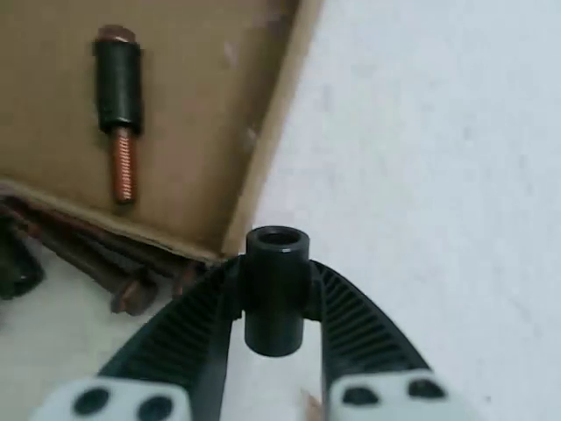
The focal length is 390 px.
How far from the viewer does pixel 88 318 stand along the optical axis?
16.7 centimetres

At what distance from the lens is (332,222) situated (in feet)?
0.591

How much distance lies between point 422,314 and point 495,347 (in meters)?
0.035

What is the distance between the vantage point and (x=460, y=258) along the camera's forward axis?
180mm

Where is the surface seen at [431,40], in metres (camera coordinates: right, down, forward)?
(0.070, -0.085, 0.198)

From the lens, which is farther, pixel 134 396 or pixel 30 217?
pixel 30 217

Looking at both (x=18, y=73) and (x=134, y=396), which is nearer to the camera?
(x=134, y=396)

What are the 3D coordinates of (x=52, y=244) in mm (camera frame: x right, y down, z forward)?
(-99, 14, 165)

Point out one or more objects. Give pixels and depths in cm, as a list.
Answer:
- short black cylindrical sleeve [276,308]: 11.8 cm

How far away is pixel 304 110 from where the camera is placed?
7.44 inches

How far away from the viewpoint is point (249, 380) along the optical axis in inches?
6.47

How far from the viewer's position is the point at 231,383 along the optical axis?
16.4 centimetres

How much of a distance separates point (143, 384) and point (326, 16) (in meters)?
0.184

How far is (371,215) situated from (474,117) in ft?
0.233

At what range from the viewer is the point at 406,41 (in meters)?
0.197

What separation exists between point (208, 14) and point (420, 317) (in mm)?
170

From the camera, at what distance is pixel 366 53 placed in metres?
0.195

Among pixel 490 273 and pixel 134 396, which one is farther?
pixel 490 273
